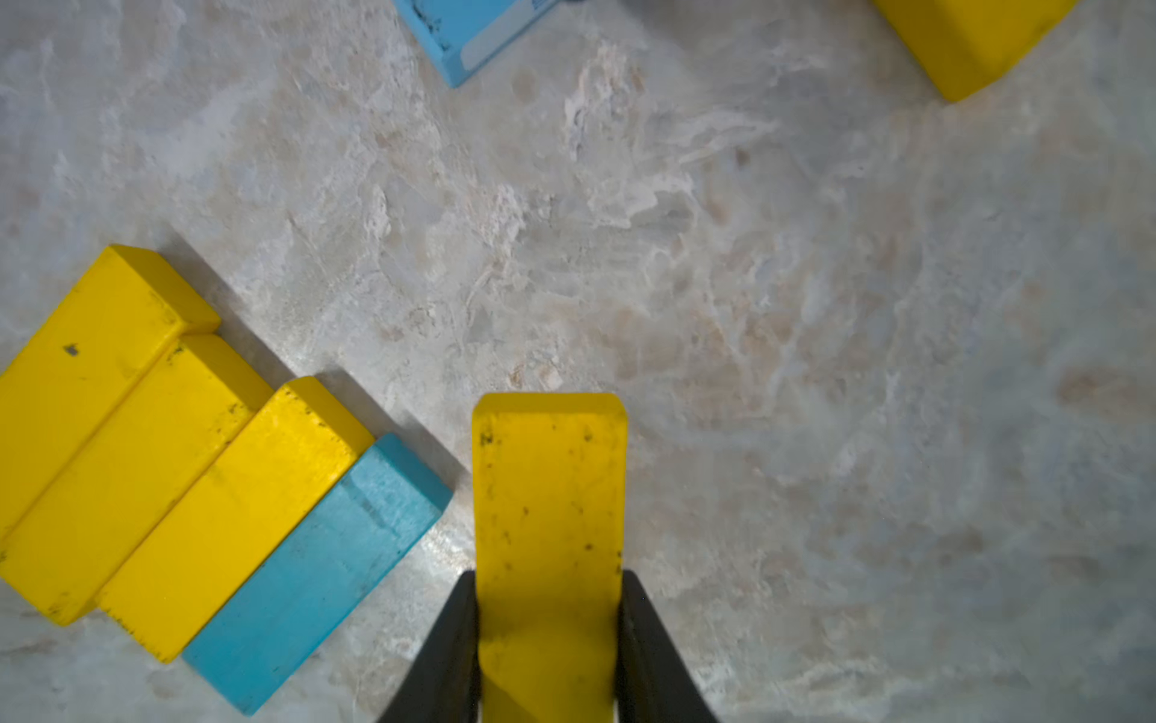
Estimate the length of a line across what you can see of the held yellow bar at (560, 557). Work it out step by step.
True size ~ 2.8 cm
Opposite edges: (476, 557), (622, 557)
Apparent size = 622 - 476 = 146 px
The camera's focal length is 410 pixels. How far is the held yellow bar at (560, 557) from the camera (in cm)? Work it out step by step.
Distance = focal length * true size / apparent size = 410 * 2.8 / 146 = 7.9 cm
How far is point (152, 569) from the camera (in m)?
0.12
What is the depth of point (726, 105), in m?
0.13
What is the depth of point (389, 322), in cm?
13.1
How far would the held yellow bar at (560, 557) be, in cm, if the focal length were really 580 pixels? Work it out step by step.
Distance = focal length * true size / apparent size = 580 * 2.8 / 146 = 11.1 cm
